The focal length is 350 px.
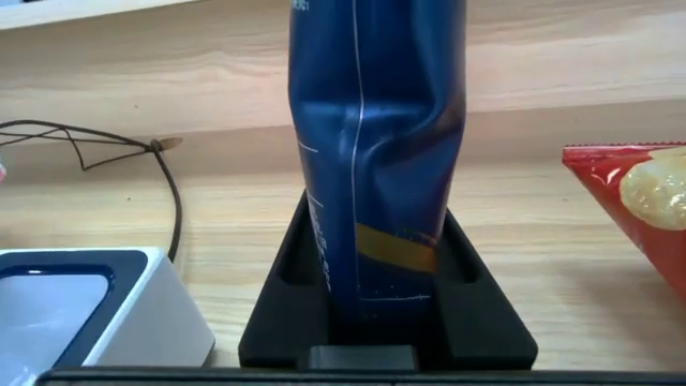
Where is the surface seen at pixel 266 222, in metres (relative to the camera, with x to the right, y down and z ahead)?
(-0.060, 0.023, 0.280)

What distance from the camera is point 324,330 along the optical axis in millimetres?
68

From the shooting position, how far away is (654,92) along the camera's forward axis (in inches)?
14.29

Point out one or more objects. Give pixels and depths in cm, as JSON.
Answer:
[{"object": "scanner", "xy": [92, 311], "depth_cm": 12.7}, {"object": "blue pouch", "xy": [377, 150], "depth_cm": 5.6}]

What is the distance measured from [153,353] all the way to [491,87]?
1.275 feet

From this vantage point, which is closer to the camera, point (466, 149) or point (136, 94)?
point (466, 149)

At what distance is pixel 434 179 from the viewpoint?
6.2 centimetres

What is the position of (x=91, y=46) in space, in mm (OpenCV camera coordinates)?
(-319, -188, 446)

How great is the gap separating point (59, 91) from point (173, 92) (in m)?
0.17

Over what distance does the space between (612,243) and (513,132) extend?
0.556 ft

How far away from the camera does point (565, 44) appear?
352 mm

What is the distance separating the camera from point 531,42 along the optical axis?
355 millimetres

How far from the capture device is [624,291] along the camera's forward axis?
0.18m

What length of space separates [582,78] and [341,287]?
1.354ft

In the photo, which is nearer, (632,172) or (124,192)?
(632,172)

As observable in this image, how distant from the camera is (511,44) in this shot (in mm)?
359

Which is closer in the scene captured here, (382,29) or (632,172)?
(382,29)

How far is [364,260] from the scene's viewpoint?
0.224ft
